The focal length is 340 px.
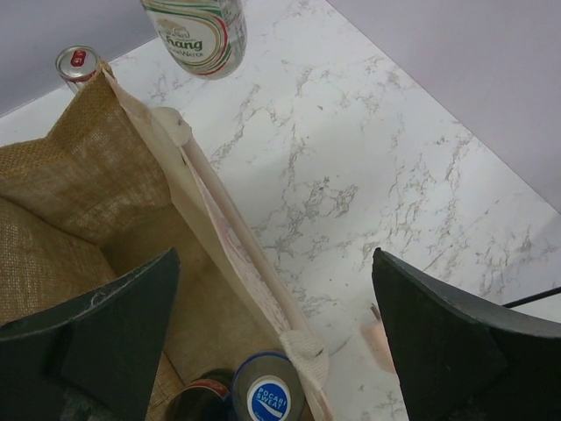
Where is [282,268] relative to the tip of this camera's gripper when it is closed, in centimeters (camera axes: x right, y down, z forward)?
(0.7, 5.8, 32.2)

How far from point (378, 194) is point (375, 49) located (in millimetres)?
284

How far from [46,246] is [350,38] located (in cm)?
57.9

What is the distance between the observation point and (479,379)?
0.071 metres

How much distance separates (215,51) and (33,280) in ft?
0.759

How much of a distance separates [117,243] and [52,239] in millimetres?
131

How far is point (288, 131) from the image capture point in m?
0.548

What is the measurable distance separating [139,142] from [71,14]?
14.53 inches

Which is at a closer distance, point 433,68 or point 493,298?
point 493,298

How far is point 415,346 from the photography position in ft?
0.339

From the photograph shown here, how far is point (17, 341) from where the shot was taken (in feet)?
0.192

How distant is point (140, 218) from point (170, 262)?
1.191ft

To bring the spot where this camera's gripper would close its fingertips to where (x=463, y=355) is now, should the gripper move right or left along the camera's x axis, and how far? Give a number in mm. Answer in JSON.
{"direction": "right", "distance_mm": 44}

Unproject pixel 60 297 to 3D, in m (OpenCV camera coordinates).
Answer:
(-0.194, 0.077, 0.301)

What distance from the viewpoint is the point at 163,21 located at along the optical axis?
0.220 m

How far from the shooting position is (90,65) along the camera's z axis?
1.364 feet

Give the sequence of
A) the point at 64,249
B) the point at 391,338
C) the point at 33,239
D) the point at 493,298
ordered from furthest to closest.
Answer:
the point at 493,298 > the point at 64,249 > the point at 33,239 > the point at 391,338

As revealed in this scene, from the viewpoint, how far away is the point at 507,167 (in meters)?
0.540

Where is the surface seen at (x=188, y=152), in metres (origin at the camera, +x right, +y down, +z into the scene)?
(-0.067, -0.043, 0.252)

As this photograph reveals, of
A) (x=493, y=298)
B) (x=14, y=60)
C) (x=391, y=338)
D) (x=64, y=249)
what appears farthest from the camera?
(x=14, y=60)

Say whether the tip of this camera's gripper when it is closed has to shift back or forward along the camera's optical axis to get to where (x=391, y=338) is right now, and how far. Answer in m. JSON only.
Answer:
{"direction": "back", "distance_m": 0.024}

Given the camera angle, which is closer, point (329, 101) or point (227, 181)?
point (227, 181)

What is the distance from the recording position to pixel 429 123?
1.850 ft

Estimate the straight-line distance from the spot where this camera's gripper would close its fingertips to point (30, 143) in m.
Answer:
0.202

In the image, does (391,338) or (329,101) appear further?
(329,101)

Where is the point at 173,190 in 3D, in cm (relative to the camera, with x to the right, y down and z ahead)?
(-13.3, -2.6, 43.6)

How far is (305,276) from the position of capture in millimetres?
469
